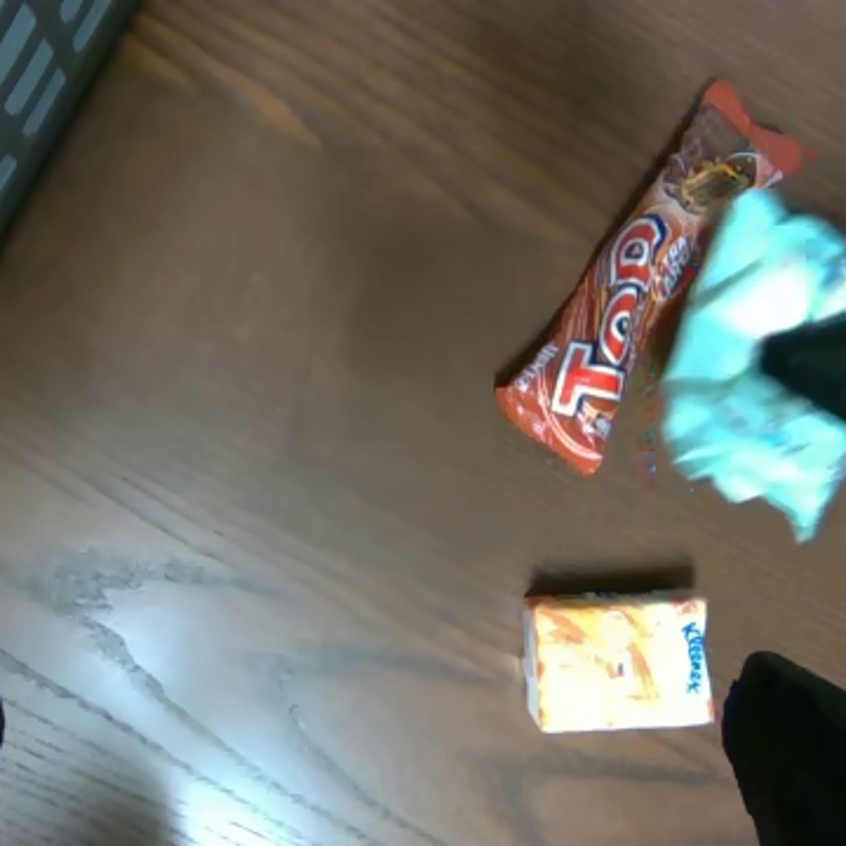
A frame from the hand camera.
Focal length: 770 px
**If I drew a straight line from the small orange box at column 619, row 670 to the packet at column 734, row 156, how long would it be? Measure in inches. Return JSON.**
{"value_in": 8.7}

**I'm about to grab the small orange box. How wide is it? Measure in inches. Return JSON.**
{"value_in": 2.9}

